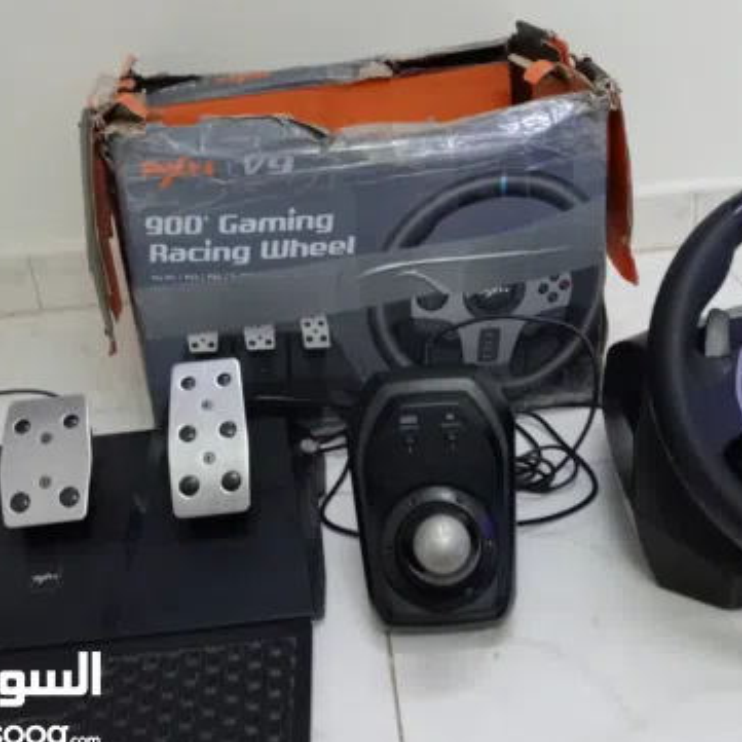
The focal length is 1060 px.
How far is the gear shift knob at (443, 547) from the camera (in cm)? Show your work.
Edges: (443, 512), (443, 582)
True span ≈ 4.8 cm
Apparent span = 582 − 512 = 70 px
Depth = focal length × true span ÷ apparent span = 1060 × 4.8 ÷ 70 = 72.7 cm
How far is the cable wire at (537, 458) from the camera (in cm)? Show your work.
Edges: (316, 441), (586, 440)
True span ≈ 23.5 cm
Apparent span = √((586 − 316)² + (441 − 440)²) = 270 px
Depth = focal length × true span ÷ apparent span = 1060 × 23.5 ÷ 270 = 92.3 cm
